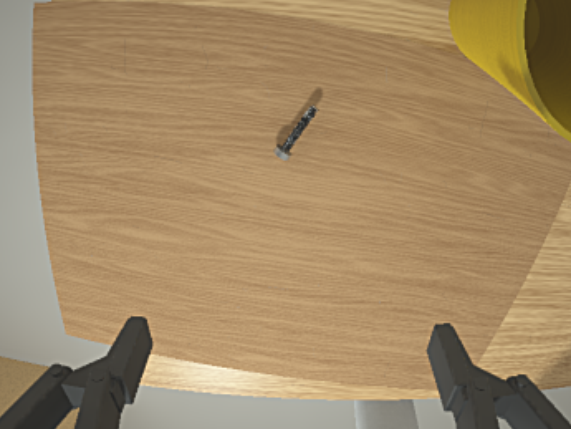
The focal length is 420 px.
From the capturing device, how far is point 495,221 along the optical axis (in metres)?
0.275

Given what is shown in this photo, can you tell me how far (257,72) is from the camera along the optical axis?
0.238 meters

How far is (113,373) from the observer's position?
111 millimetres

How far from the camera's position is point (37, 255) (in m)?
1.423

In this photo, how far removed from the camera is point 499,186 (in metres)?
0.263

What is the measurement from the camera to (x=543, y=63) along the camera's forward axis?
20.0 centimetres

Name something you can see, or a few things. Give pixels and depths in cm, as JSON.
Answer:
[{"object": "bolt", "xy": [295, 134], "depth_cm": 24.7}]

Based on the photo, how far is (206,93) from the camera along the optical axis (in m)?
0.245

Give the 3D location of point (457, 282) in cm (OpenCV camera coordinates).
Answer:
(13.3, 5.2, 30.1)

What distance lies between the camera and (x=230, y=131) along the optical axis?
25.6 cm

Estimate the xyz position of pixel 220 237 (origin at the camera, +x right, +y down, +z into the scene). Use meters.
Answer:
(-0.045, 0.016, 0.291)
